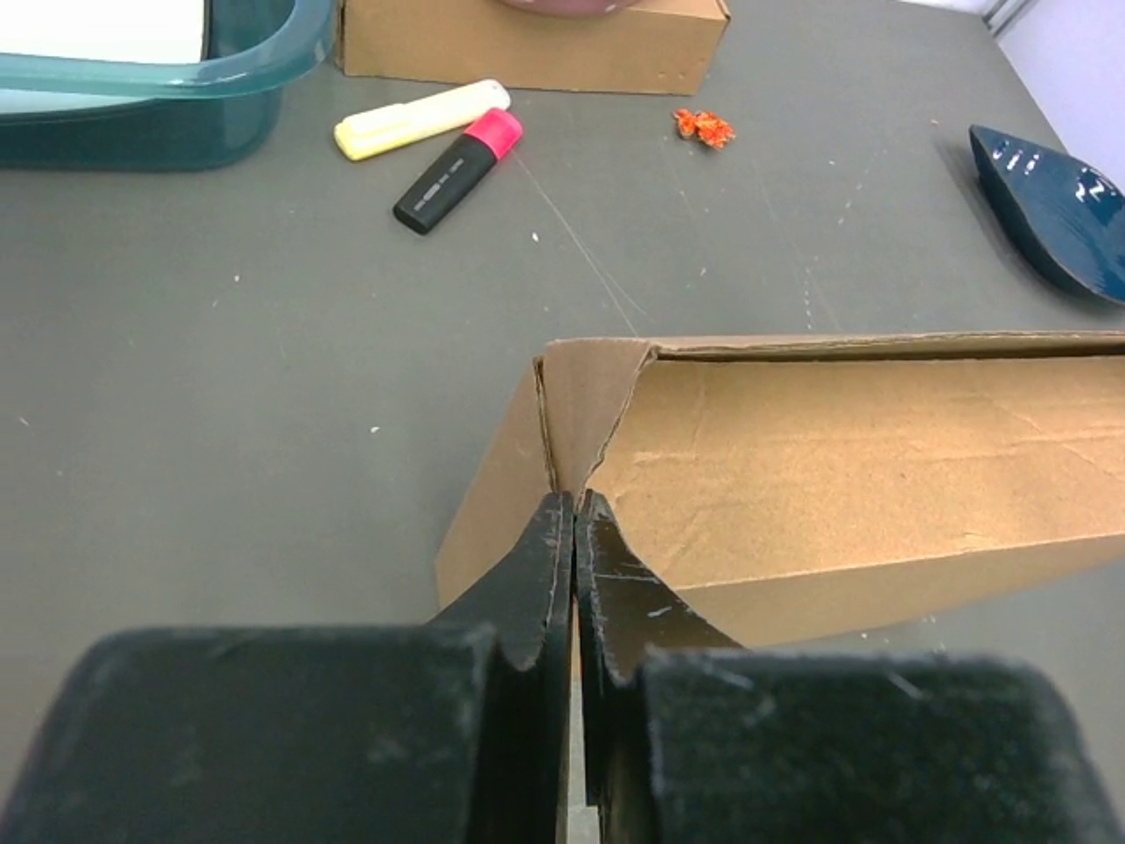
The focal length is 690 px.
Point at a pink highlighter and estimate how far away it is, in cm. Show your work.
Position in the image: (489, 139)
Endpoints: (443, 155), (474, 186)
Size in the image = √((474 - 443)² + (186 - 155)²) = 44 px
True size ≈ 2.5 cm
Distance = focal length × true size / size in the image = 690 × 2.5 / 44 = 39.2 cm
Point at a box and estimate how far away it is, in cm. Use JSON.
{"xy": [892, 493], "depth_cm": 19.0}
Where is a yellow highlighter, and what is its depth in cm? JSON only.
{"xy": [380, 130], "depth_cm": 39.6}
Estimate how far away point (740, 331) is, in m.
0.437
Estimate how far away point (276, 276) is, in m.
0.354
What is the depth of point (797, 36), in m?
0.608
